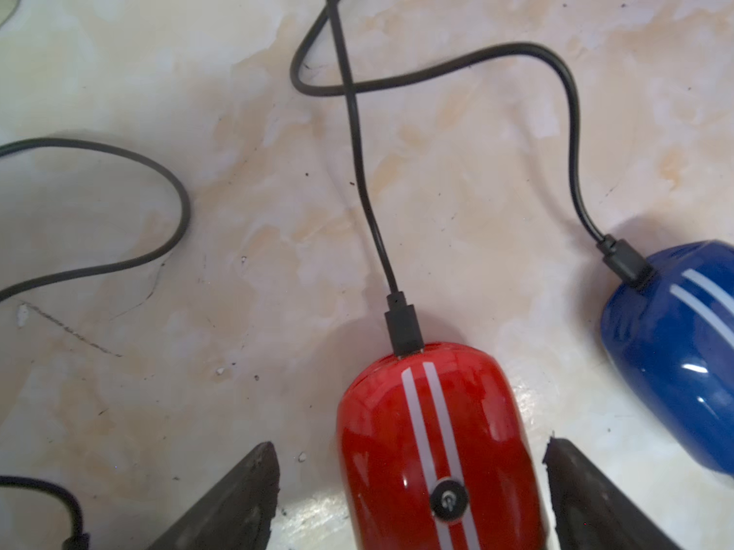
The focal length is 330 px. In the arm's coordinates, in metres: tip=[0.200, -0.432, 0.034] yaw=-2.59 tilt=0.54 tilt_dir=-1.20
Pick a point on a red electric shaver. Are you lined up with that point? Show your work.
Red electric shaver: pixel (437, 453)
Spot straight below the gripper: (406, 465)
Offset right in the picture ≈ 0.006 m
Offset up in the picture ≈ 0.009 m
Picture right, in the arm's axes = (cos(yaw), sin(yaw)) = (cos(-2.59), sin(-2.59)) = (-0.852, -0.524)
Picture up, in the arm's axes = (-sin(yaw), cos(yaw)) = (0.524, -0.852)
Move = offset right × picture right + offset up × picture up = 0.006 × (-0.852, -0.524) + 0.009 × (0.524, -0.852) = (0.000, -0.011) m
Target = tip + move = (0.200, -0.432) + (0.000, -0.011) = (0.200, -0.443) m
Distance to move = √(0.000² + (-0.011)²) = 0.011 m
Lined up (within 0.02 m)? 0.011 < 0.02, so yes
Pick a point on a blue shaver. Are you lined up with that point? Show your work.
Blue shaver: pixel (725, 368)
Spot straight below the gripper: (406, 465)
Offset right in the picture ≈ 0.093 m
Offset up in the picture ≈ 0.026 m
Picture right, in the arm's axes = (cos(yaw), sin(yaw)) = (cos(-2.59), sin(-2.59)) = (-0.852, -0.524)
Picture up, in the arm's axes = (-sin(yaw), cos(yaw)) = (0.524, -0.852)
Move = offset right × picture right + offset up × picture up = 0.093 × (-0.852, -0.524) + 0.026 × (0.524, -0.852) = (-0.066, -0.071) m
Target = tip + move = (0.200, -0.432) + (-0.066, -0.071) = (0.134, -0.503) m
Distance to move = √((-0.066)² + (-0.071)²) = 0.097 m
Lined up (within 0.02 m)? 0.097 ≥ 0.02, so no
